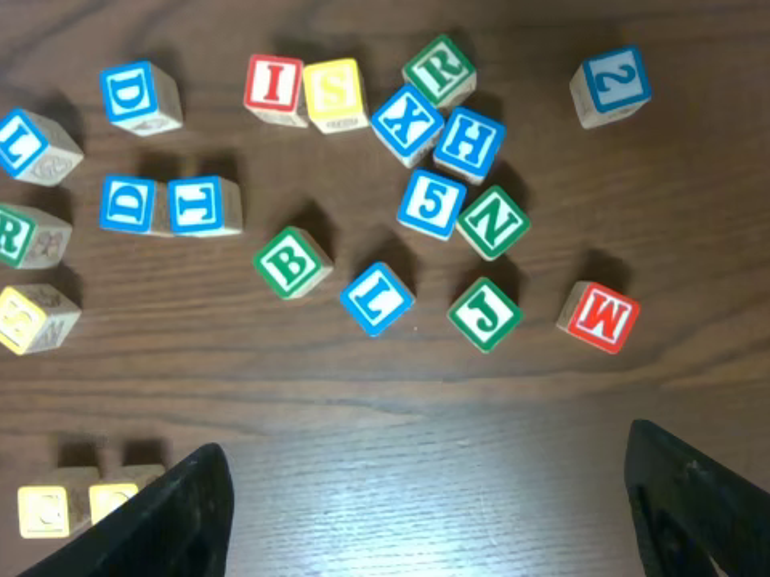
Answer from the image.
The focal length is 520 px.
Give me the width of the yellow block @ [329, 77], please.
Roughly 2.9 centimeters.
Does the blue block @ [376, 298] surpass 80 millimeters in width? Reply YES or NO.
NO
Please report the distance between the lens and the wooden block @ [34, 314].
That's 29.8 centimeters.
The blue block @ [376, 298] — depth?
I'd say 28.4 centimeters.
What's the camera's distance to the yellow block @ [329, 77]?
That's 28.3 centimeters.
